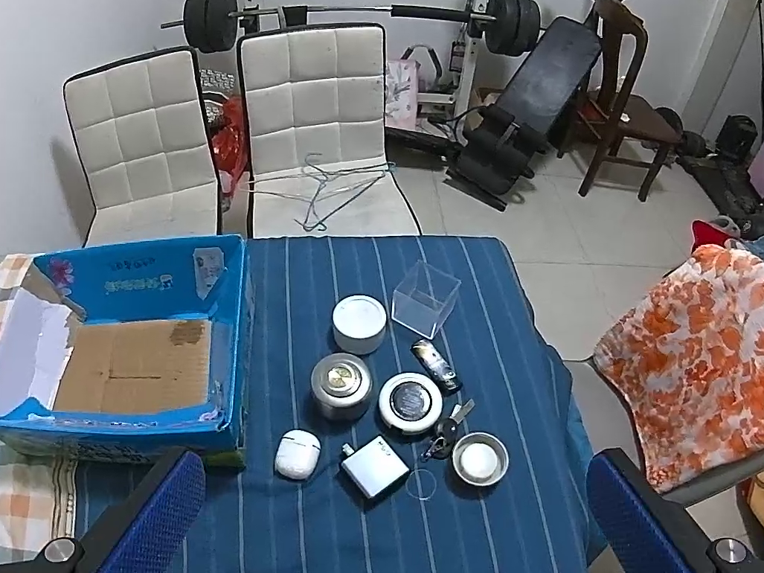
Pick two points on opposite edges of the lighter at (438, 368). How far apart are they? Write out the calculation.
True size: about 8.2 cm
Opposite edges: (416, 341), (457, 390)
Apparent size = sqrt((457 - 416)^2 + (390 - 341)^2) = 64 px
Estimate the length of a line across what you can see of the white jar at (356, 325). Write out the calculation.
True size: about 6.8 cm
Opposite edges: (332, 325), (386, 325)
Apparent size = 386 - 332 = 54 px
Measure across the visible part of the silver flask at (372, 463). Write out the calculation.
True size: about 5.7 cm
Opposite edges: (350, 481), (391, 448)
Apparent size = sqrt((391 - 350)^2 + (481 - 448)^2) = 53 px
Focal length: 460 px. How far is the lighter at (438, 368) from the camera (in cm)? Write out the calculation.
Depth = focal length * true size / apparent size = 460 * 8.2 / 64 = 58.9 cm
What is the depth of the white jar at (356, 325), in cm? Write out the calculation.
Depth = focal length * true size / apparent size = 460 * 6.8 / 54 = 57.9 cm
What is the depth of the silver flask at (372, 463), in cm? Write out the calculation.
Depth = focal length * true size / apparent size = 460 * 5.7 / 53 = 49.5 cm
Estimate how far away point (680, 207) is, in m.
2.104
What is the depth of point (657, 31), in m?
1.911
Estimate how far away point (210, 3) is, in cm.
141.5
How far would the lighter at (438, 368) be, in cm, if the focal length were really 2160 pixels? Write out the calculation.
Depth = focal length * true size / apparent size = 2160 * 8.2 / 64 = 276.8 cm
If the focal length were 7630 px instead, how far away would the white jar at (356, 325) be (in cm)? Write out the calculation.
Depth = focal length * true size / apparent size = 7630 * 6.8 / 54 = 960.8 cm
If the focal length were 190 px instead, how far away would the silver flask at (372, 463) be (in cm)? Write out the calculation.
Depth = focal length * true size / apparent size = 190 * 5.7 / 53 = 20.4 cm
